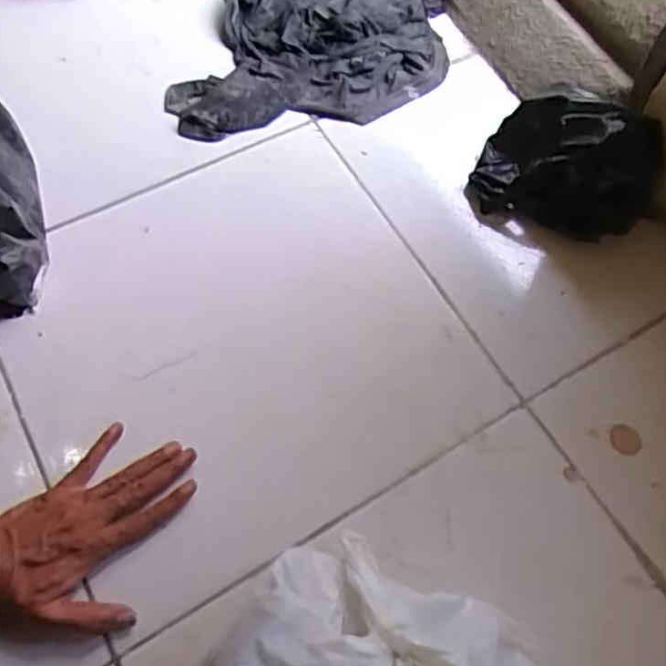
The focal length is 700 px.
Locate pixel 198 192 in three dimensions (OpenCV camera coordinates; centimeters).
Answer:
(-14.6, -15.3, 75.2)

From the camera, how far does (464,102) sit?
86.0cm

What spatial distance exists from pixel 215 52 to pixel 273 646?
0.66 meters

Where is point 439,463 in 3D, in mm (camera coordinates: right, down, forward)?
(95, 115, 630)

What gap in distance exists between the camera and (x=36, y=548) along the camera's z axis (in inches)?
22.25

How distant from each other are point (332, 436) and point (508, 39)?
53.0 cm

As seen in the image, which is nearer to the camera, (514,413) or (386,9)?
(514,413)

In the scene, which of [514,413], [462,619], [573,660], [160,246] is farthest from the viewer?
[160,246]

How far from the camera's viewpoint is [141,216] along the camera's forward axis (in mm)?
741

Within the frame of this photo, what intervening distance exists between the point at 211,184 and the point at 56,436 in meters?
0.30

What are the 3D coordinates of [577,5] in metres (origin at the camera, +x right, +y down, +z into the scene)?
(0.293, -0.393, 0.790)

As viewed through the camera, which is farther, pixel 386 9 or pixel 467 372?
pixel 386 9

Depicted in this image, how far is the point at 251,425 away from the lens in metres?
0.65

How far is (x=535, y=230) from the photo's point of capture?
74.0cm

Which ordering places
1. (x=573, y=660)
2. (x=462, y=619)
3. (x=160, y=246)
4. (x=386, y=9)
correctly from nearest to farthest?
(x=462, y=619) → (x=573, y=660) → (x=160, y=246) → (x=386, y=9)

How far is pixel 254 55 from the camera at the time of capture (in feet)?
2.68

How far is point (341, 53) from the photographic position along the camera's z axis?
0.81m

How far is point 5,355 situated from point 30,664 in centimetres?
26.2

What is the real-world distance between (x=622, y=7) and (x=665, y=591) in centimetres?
60.3

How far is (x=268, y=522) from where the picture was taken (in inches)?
24.23

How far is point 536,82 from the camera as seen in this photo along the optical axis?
81.4 centimetres

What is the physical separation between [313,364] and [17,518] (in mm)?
277

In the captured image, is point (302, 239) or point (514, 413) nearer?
point (514, 413)
